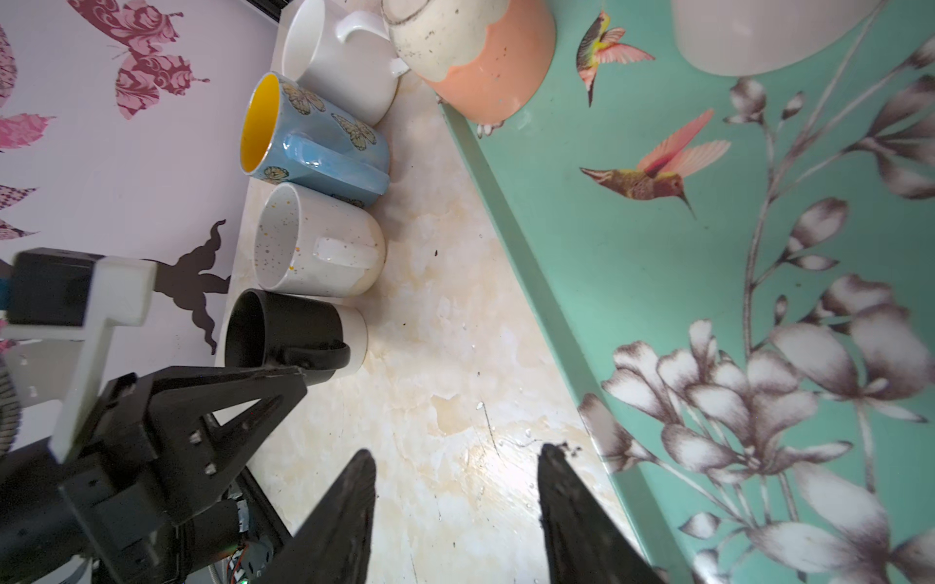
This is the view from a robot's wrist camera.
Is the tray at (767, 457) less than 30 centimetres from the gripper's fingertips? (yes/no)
yes
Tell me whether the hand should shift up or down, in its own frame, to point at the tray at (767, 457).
down
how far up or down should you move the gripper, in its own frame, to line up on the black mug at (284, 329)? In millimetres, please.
down: 66 millimetres
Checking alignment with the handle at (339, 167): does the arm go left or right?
left
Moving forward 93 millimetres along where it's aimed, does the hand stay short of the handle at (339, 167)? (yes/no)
yes
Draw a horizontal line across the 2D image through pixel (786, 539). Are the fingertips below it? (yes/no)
no
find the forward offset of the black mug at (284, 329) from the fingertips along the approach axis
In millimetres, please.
about 156 millimetres
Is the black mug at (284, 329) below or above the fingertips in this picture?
above
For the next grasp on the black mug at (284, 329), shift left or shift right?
left
